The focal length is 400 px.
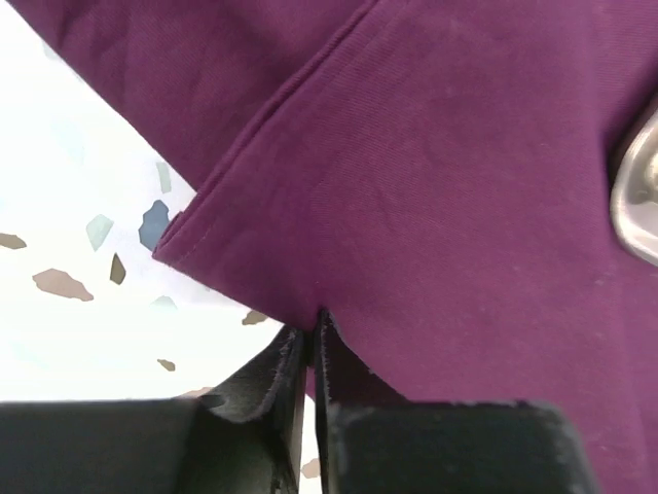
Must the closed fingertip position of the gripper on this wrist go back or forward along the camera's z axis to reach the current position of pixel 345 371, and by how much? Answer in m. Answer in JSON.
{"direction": "back", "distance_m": 0.058}

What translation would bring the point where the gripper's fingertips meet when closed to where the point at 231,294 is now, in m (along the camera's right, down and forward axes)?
(-0.030, -0.008, 0.000)

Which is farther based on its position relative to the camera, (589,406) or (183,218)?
(589,406)

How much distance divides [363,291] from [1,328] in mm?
141

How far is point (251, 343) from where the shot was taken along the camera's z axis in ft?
0.54

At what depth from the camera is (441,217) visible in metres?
0.14

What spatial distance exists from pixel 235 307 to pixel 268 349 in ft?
0.18

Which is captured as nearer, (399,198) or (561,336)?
(399,198)

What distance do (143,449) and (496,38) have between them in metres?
0.13

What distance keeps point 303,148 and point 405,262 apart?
58 mm

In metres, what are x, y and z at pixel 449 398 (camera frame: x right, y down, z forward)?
(0.053, 0.069, 0.186)

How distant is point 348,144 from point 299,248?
0.04 metres

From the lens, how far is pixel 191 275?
141 mm

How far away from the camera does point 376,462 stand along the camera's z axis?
0.03 metres

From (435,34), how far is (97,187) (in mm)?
118

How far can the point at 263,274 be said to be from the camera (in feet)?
0.49

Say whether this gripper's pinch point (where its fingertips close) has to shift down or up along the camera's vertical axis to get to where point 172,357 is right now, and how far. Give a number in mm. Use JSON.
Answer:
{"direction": "down", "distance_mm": 20}

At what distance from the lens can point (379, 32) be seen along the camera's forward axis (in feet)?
0.38

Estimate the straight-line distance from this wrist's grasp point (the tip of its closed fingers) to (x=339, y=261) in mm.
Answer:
23

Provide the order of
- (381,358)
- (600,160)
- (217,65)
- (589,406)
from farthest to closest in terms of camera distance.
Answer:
(589,406) > (381,358) > (600,160) > (217,65)

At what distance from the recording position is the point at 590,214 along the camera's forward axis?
0.15 metres

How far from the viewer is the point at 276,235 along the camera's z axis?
14.4 centimetres

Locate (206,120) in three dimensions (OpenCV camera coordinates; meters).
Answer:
(-0.041, -0.040, 0.125)

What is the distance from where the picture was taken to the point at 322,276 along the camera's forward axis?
156 millimetres

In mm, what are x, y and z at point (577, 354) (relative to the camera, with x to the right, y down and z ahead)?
(109, 47, 180)

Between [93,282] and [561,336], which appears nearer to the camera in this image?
[93,282]

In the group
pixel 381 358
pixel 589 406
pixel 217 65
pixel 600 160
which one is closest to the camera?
pixel 217 65
